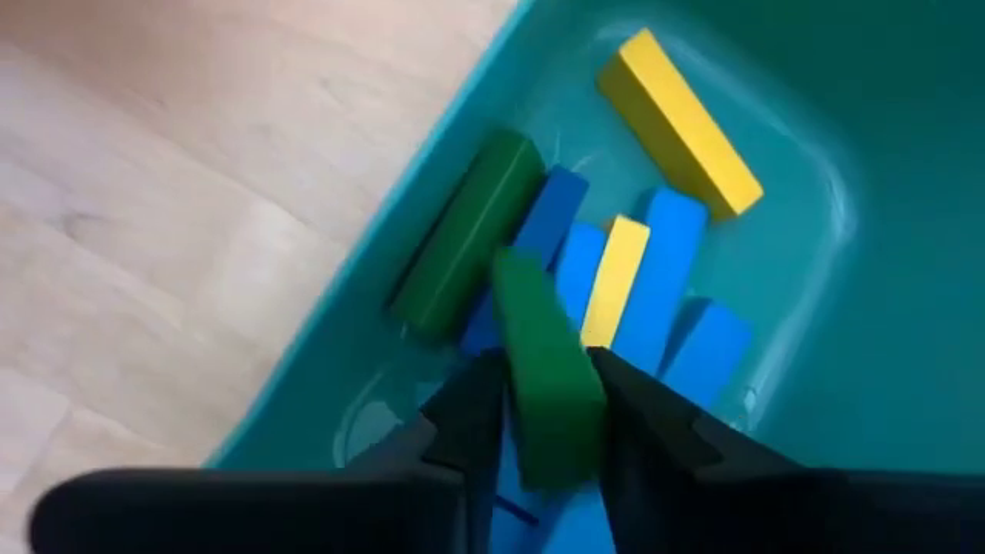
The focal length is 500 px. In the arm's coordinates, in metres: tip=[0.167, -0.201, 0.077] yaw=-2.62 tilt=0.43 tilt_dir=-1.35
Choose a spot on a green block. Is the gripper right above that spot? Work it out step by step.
Green block: at (542, 362)
Going straight down, the gripper lands at: (544, 364)
Gap right in the image ≈ -0.005 m
Gap up in the image ≈ 0.003 m
Image right, in the arm's axes = (cos(yaw), sin(yaw)) = (cos(-2.62), sin(-2.62)) = (-0.867, -0.498)
Image up, in the arm's axes = (-sin(yaw), cos(yaw)) = (0.498, -0.867)
Move = gap right × image right + gap up × image up = -0.005 × (-0.867, -0.498) + 0.003 × (0.498, -0.867) = (0.006, 0.000) m
Goal = tip + move = (0.167, -0.201) + (0.006, 0.000) = (0.173, -0.201) m
Distance to move = √(0.006² + 0.000²) = 0.006 m
Lined up (within 0.02 m)? 0.006 < 0.02, so yes
